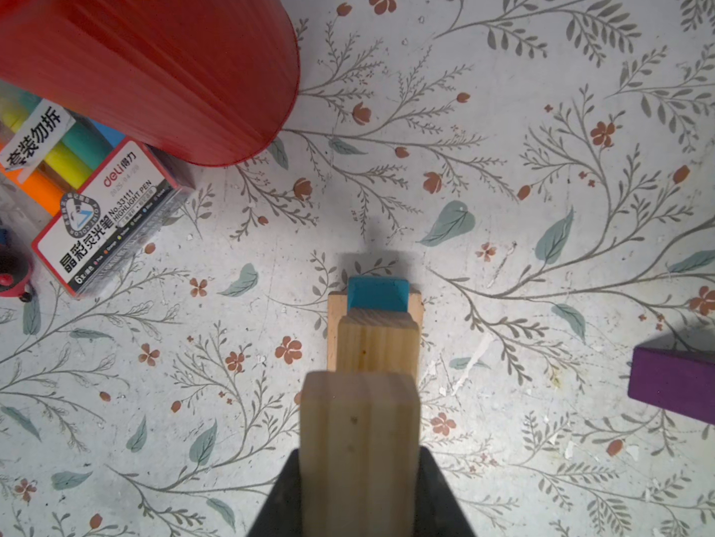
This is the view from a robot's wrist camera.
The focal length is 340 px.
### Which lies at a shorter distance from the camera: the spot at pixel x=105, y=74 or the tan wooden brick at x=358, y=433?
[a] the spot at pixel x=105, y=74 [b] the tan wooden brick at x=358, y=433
[b] the tan wooden brick at x=358, y=433

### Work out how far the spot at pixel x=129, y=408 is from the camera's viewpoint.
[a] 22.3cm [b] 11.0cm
[a] 22.3cm

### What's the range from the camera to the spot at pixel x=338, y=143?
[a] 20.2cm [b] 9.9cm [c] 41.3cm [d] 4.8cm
[a] 20.2cm

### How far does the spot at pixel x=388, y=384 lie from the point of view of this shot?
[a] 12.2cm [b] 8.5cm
[b] 8.5cm

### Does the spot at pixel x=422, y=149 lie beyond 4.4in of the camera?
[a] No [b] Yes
[b] Yes

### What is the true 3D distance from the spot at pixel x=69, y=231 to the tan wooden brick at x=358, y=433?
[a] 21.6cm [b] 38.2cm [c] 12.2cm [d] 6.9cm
[a] 21.6cm

